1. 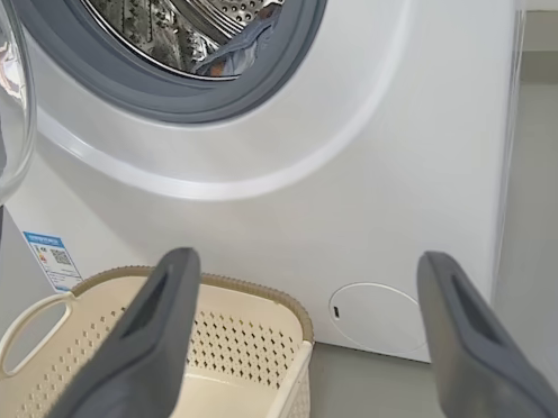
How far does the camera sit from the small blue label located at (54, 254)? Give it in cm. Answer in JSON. {"answer_cm": 69.5}
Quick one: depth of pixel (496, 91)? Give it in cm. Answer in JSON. {"answer_cm": 36.7}
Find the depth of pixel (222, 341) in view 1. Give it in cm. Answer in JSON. {"answer_cm": 59.9}
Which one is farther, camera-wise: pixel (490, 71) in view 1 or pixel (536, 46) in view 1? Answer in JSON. {"answer": "pixel (536, 46) in view 1"}
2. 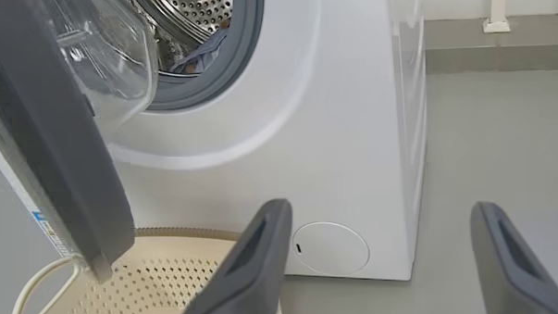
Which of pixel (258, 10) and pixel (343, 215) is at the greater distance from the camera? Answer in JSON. {"answer": "pixel (343, 215)"}
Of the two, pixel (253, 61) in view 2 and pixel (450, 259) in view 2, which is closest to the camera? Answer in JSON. {"answer": "pixel (253, 61) in view 2"}
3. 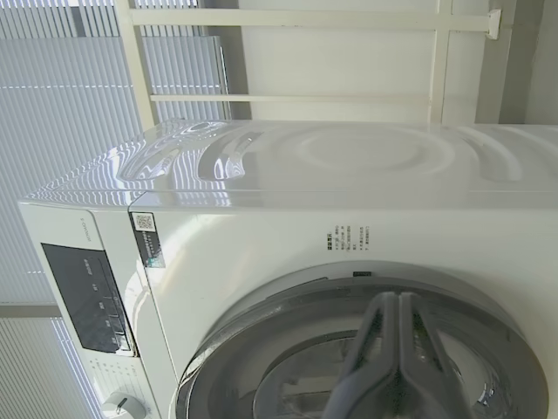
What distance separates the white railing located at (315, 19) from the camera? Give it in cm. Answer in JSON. {"answer_cm": 112.2}
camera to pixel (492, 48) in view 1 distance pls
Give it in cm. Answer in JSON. {"answer_cm": 35.1}
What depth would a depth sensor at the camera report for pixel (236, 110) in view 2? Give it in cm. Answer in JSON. {"answer_cm": 53.8}
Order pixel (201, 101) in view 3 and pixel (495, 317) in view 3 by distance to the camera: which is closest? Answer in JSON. {"answer": "pixel (495, 317) in view 3"}
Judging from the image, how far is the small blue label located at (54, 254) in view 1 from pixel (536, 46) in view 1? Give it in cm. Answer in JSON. {"answer_cm": 91.6}
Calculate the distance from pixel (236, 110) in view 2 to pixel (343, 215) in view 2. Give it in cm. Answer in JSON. {"answer_cm": 18.0}
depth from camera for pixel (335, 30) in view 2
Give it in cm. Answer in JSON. {"answer_cm": 42.6}
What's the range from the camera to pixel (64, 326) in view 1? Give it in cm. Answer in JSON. {"answer_cm": 56.5}
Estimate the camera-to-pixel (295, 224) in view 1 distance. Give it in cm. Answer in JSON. {"answer_cm": 51.3}
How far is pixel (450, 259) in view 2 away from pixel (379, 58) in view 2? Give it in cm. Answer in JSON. {"answer_cm": 35.7}
